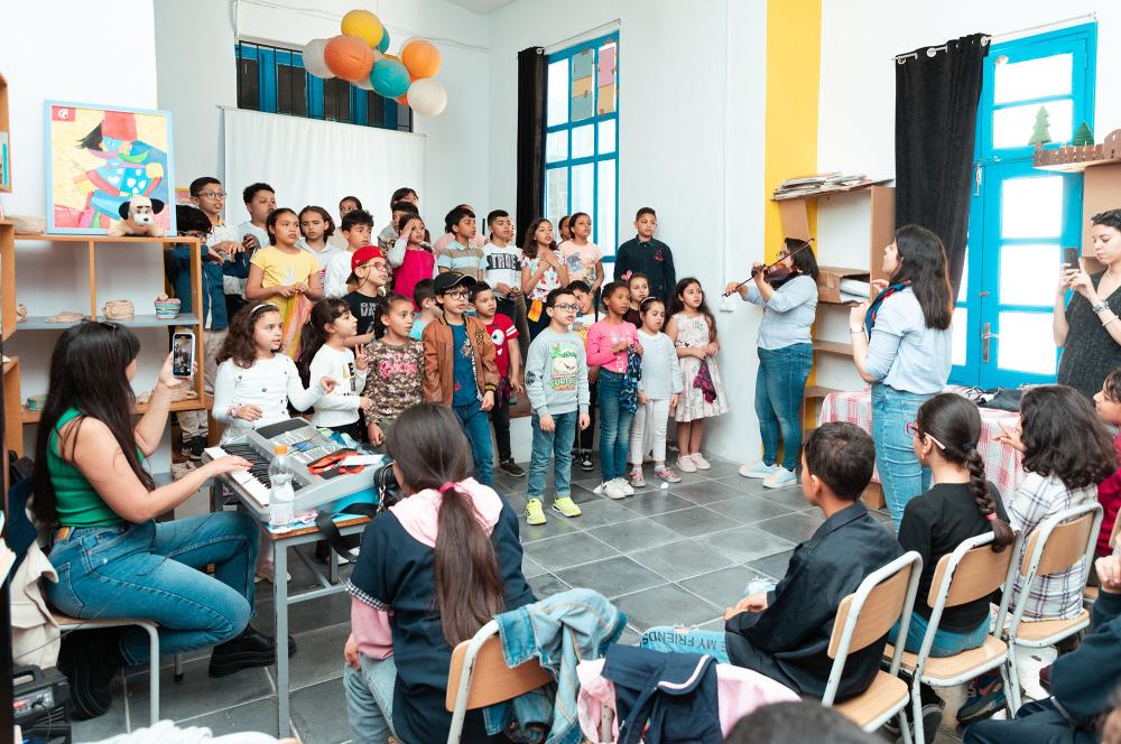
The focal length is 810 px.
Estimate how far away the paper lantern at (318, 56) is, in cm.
660.9
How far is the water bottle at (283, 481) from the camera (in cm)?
225.6
